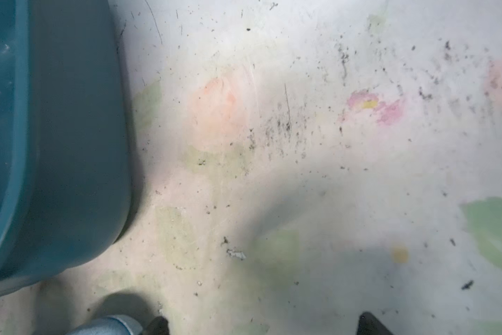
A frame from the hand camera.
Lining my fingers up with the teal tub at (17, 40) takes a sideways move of 10.4 cm left.
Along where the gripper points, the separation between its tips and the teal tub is 5.4 cm.
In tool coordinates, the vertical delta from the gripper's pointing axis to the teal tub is 9.5 cm up.
